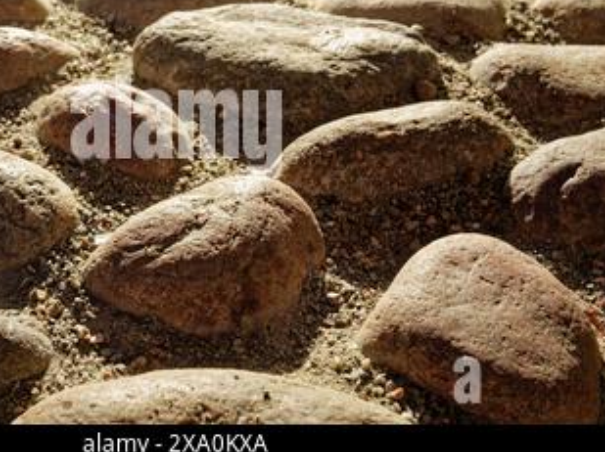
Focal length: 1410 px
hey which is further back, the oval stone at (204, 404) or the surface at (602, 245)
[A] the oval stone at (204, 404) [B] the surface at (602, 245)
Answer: B
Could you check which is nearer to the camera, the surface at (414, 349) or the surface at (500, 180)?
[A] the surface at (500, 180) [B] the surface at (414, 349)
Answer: B
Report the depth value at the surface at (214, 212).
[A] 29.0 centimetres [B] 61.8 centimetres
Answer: B
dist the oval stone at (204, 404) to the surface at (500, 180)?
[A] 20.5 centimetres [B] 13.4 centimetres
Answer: A
